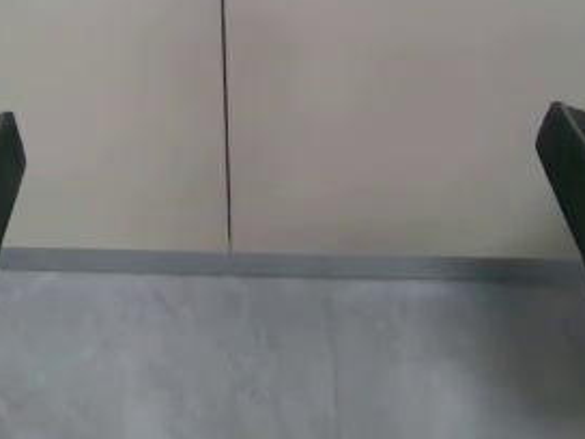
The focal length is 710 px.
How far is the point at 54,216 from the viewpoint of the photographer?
766 millimetres

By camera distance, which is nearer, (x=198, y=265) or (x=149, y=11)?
(x=149, y=11)

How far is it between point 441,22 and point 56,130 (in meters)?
0.374

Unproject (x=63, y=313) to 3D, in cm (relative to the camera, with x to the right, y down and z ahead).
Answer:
(-30.1, 12.2, 90.6)

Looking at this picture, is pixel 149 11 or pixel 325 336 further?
pixel 325 336

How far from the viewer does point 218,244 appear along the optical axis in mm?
815

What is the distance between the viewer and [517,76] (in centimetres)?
63.9

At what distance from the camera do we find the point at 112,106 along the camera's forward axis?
646 mm

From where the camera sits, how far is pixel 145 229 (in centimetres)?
78.9

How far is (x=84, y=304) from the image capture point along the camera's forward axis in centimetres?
91.7

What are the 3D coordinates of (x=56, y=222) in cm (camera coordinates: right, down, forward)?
(-26.8, 0.3, 77.6)

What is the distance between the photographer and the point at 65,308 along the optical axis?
0.910 meters

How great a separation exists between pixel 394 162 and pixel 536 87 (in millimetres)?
153

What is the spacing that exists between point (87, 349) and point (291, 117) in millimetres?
424

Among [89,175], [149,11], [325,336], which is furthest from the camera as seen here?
[325,336]

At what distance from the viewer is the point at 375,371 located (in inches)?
34.26

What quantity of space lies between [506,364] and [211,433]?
0.362 m

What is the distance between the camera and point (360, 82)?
637mm

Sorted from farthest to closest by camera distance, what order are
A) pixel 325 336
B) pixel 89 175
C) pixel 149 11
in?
pixel 325 336 → pixel 89 175 → pixel 149 11

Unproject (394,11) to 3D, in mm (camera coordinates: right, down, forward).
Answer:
(85, -174, 579)

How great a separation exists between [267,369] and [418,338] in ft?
0.631

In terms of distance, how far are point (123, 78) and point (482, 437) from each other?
0.560 meters

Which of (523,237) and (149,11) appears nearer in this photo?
(149,11)
